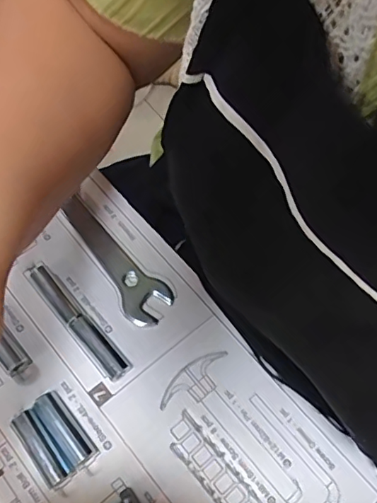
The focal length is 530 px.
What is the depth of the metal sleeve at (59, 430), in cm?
32.9
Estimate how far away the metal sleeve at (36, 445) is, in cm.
32.2
